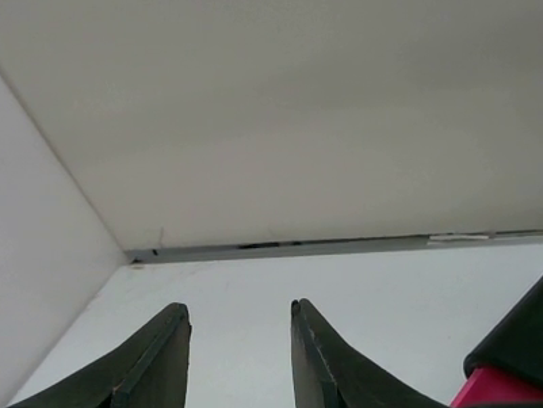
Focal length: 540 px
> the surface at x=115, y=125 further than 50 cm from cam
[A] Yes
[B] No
A
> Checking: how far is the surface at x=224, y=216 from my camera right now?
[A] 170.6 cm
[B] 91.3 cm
B
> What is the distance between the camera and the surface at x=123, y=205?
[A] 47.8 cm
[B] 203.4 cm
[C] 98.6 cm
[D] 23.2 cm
C
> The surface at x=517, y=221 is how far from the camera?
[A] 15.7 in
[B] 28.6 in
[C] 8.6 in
B
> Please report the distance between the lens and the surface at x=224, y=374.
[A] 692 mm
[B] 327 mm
A
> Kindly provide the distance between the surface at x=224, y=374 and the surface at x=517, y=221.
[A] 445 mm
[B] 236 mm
A
